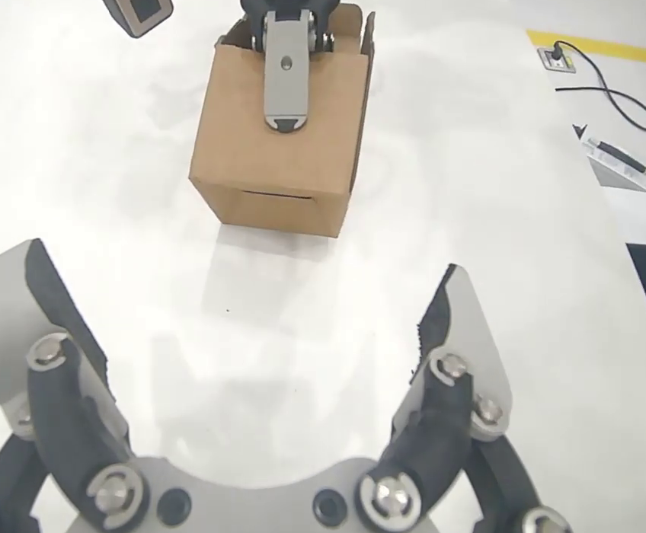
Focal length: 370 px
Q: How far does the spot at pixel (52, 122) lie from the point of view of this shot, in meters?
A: 0.257 m
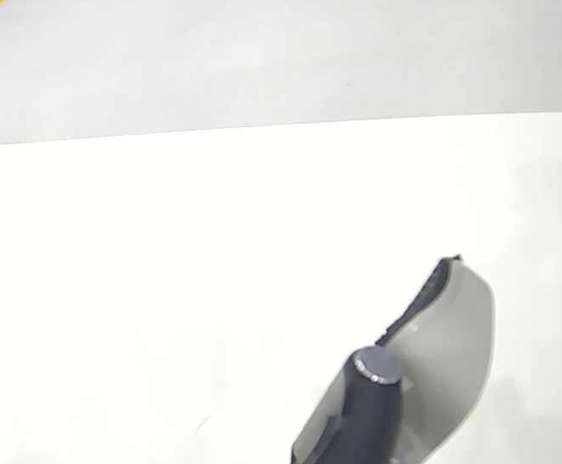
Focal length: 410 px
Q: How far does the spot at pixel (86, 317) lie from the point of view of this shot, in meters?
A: 0.450 m
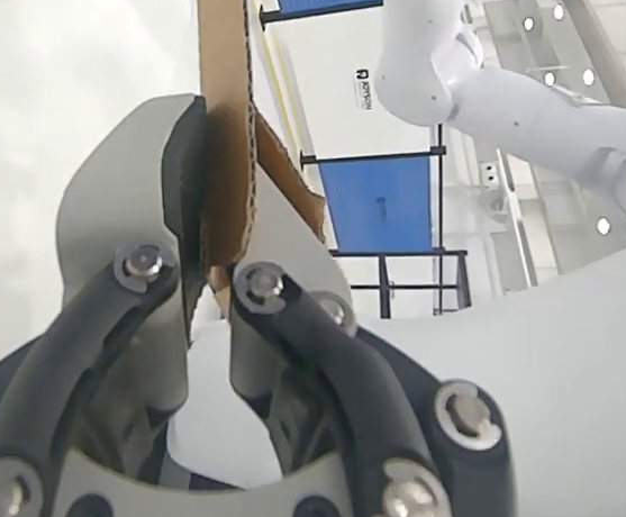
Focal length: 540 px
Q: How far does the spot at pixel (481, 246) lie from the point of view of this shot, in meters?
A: 5.541 m
